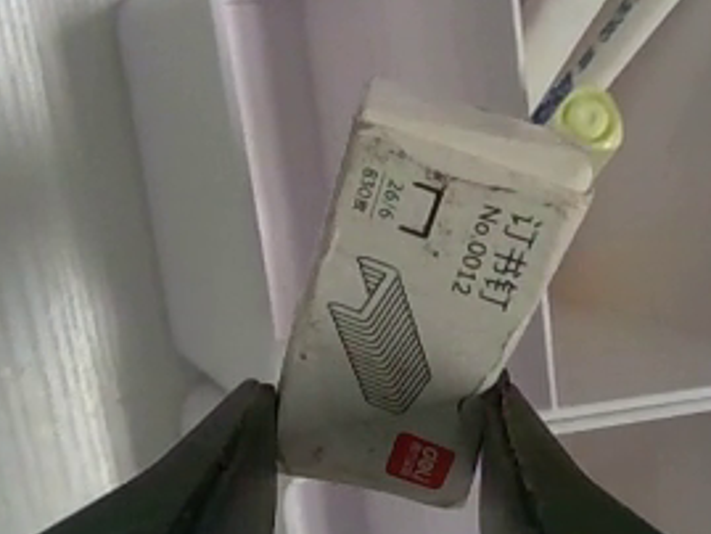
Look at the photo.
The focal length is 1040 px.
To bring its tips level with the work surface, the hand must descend 119 millimeters.
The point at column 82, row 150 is 0 millimeters above the work surface.
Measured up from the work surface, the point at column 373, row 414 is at 126 millimeters.
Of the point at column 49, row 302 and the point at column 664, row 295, the point at column 49, row 302 is lower.
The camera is 246 millimeters above the work surface.
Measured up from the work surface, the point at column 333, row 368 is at 125 millimeters.
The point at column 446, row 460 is 130 millimeters above the work surface.
